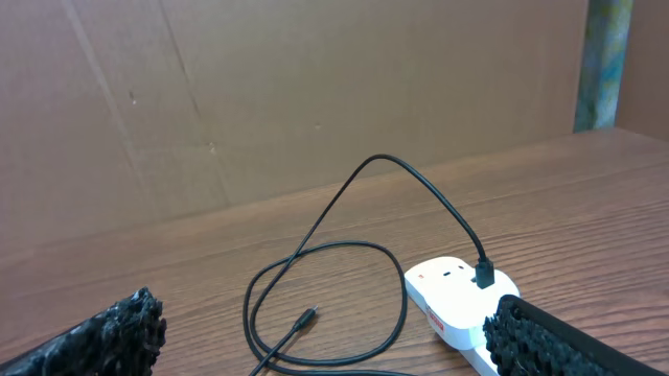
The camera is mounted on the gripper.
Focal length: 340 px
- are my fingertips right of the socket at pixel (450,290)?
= no
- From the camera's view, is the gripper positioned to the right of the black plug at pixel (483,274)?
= no
